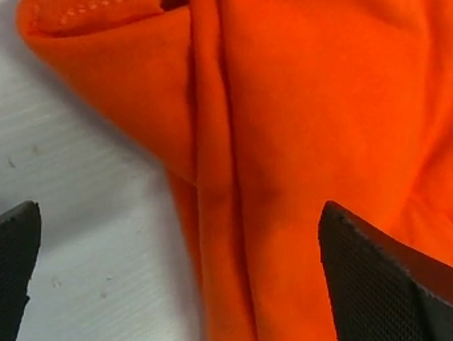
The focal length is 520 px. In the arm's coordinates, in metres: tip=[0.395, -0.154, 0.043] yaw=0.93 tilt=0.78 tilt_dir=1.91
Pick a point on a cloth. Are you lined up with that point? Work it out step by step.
Cloth: pixel (374, 36)
Spot straight below the gripper: (130, 203)
Offset right in the image ≈ 0.075 m
Offset up in the image ≈ 0.056 m
Image right, in the arm's axes = (cos(yaw), sin(yaw)) = (cos(0.93), sin(0.93)) = (0.598, 0.802)
Image up, in the arm's axes = (-sin(yaw), cos(yaw)) = (-0.802, 0.598)
Move = offset right * image right + offset up * image up = 0.075 * (0.598, 0.802) + 0.056 * (-0.802, 0.598) = (0.000, 0.094) m
New position = tip + move = (0.395, -0.154) + (0.000, 0.094) = (0.395, -0.060) m
Distance to move = sqrt(0.000^2 + 0.094^2) = 0.094 m
Lined up (within 0.02 m)? 0.094 >= 0.02, so no
